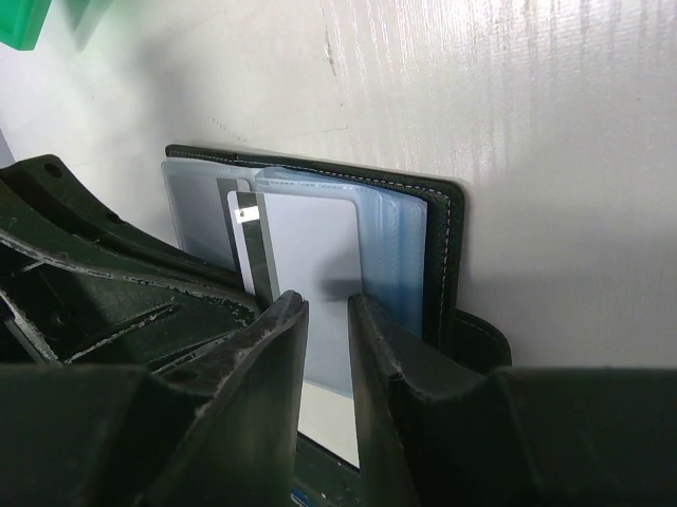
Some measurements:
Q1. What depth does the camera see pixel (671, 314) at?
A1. approx. 9.1 cm

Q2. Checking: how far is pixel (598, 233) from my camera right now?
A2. approx. 9.5 cm

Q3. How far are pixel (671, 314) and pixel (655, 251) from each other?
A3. approx. 1.5 cm

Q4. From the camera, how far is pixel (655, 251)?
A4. approx. 8.8 cm

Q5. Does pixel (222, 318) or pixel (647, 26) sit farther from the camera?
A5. pixel (222, 318)

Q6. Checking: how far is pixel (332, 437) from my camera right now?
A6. approx. 21.8 cm

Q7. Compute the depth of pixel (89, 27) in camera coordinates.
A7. approx. 23.5 cm

